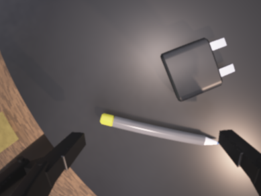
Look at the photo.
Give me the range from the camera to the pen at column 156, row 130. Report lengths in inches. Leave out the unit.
5.5

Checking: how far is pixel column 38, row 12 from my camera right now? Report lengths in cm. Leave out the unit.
13.7

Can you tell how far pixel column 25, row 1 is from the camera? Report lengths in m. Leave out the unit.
0.136

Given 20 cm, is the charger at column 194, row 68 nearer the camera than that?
Yes.

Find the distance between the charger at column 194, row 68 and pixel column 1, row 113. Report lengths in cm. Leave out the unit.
162.5

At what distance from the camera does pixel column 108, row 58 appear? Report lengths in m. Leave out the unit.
0.139

